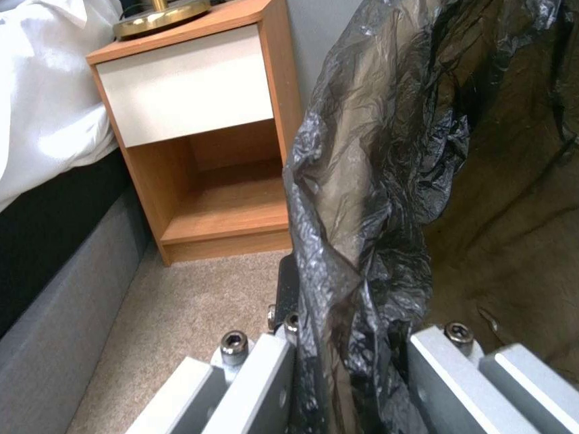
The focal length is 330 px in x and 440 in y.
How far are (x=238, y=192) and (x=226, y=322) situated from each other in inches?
12.30

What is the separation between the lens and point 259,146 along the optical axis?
998mm

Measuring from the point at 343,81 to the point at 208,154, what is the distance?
93.6 cm

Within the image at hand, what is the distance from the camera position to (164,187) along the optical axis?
856 millimetres

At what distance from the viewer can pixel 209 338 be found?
26.00 inches

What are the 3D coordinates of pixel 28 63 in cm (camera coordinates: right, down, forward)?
(-43.6, -19.2, 56.4)

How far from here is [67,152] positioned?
0.61m

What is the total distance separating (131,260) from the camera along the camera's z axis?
0.83 metres

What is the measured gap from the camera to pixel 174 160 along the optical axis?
2.976 ft

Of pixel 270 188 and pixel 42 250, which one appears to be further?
pixel 270 188

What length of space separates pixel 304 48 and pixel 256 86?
0.30 metres

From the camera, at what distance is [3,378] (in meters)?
0.51

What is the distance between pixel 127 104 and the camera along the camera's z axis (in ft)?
2.23

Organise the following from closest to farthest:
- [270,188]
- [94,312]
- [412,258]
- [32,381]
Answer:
[412,258]
[32,381]
[94,312]
[270,188]

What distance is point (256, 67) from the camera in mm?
617

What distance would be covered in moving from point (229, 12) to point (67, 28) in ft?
1.00

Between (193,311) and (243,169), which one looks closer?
(193,311)

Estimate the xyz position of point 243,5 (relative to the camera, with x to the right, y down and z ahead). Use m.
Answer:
(-0.094, -0.332, 0.694)

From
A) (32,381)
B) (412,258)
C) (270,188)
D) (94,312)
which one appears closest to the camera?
(412,258)

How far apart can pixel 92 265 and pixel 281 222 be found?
404 millimetres

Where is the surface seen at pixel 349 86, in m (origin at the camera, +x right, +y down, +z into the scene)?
(0.024, -0.038, 0.129)

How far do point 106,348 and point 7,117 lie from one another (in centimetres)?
40.3

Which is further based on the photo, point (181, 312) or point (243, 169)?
point (243, 169)
